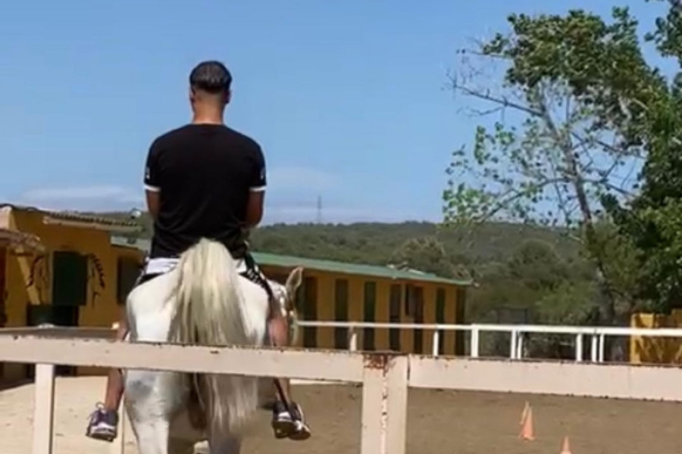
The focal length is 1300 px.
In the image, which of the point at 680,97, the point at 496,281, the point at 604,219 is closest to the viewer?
the point at 680,97

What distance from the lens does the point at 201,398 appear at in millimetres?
5031

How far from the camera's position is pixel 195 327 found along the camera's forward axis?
16.2 feet

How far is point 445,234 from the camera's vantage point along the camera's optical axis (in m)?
35.3

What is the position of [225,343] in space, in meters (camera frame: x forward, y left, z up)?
(4.92, 0.44, -0.44)

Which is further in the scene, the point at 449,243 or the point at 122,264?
the point at 449,243

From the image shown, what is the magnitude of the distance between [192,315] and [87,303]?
2157cm

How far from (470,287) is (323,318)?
14969 mm

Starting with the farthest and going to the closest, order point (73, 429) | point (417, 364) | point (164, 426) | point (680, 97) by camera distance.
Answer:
point (680, 97), point (73, 429), point (164, 426), point (417, 364)

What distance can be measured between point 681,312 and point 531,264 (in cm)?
4305

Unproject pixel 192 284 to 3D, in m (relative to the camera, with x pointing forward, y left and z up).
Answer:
(4.95, 0.57, -0.22)

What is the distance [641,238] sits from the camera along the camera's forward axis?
1059 inches

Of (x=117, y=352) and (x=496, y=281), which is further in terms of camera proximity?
(x=496, y=281)

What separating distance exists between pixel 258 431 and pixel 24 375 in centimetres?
1726

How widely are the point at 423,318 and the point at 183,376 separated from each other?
3693 centimetres

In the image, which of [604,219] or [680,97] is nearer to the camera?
[680,97]

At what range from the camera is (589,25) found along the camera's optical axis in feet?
93.6

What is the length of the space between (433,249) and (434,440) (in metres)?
63.8

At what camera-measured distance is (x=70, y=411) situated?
1552 cm

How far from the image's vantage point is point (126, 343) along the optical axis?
4.71 meters

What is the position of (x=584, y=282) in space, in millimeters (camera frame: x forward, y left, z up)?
(53031, -9911, -2266)

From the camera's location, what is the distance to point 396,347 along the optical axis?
116 ft

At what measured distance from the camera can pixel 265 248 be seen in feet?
222
